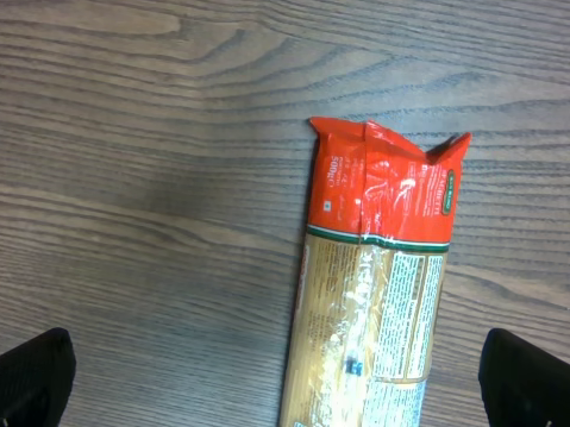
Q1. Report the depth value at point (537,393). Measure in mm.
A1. 69 mm

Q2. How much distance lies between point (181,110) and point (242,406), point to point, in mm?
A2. 200 mm

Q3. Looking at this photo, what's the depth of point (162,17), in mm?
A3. 232 mm

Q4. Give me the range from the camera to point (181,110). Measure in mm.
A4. 238 mm

